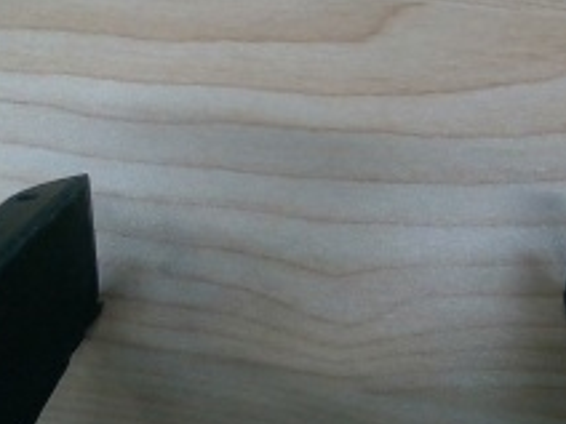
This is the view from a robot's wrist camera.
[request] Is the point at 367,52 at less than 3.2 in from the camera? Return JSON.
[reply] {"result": false}
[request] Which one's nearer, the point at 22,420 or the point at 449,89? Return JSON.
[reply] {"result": "point at 22,420"}
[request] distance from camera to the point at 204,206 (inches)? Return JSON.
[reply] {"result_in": 4.3}
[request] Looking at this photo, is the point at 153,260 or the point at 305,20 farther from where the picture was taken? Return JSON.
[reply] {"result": "point at 305,20"}
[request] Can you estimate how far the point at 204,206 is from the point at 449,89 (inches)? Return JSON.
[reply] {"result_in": 2.2}
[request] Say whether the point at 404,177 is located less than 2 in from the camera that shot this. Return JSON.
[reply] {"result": false}
